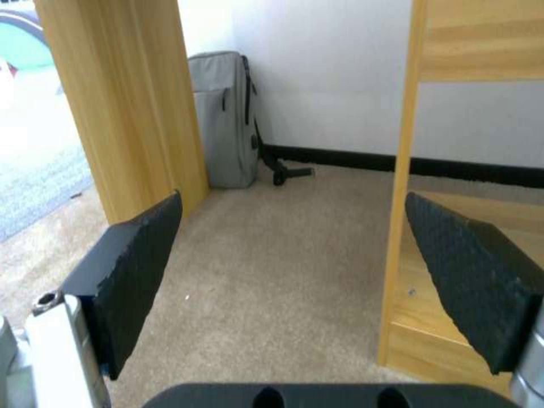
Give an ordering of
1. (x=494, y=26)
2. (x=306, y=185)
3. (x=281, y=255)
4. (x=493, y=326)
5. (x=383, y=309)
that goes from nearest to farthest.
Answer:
(x=493, y=326) < (x=494, y=26) < (x=383, y=309) < (x=281, y=255) < (x=306, y=185)

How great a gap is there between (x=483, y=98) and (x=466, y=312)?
0.995m

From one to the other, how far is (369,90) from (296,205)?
0.399 meters

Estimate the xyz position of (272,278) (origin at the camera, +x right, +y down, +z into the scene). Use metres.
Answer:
(0.001, 0.143, 0.716)

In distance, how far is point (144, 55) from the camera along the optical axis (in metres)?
0.753

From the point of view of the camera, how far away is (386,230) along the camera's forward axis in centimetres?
80.4

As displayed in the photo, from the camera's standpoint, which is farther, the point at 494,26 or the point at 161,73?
the point at 161,73

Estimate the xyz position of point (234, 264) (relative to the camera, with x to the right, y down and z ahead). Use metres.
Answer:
(-0.106, 0.125, 0.766)

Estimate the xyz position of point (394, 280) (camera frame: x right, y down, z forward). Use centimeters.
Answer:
(19.8, 9.2, 44.5)

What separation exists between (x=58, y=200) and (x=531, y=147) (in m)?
1.748

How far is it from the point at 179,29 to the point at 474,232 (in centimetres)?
95.1

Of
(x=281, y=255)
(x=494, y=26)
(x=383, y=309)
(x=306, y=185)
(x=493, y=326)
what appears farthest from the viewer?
(x=306, y=185)

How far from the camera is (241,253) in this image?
0.799m

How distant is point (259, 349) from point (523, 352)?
54.8 centimetres

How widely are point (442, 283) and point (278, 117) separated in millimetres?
1083

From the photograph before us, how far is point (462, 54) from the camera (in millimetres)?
297

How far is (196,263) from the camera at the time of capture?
2.577ft

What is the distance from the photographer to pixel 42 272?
0.829 meters

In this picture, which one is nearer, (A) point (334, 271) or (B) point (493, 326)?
(B) point (493, 326)

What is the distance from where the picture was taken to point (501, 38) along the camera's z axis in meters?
0.279

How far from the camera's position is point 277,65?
1065mm

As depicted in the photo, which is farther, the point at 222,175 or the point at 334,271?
the point at 222,175

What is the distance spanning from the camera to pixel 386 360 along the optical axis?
51.2cm
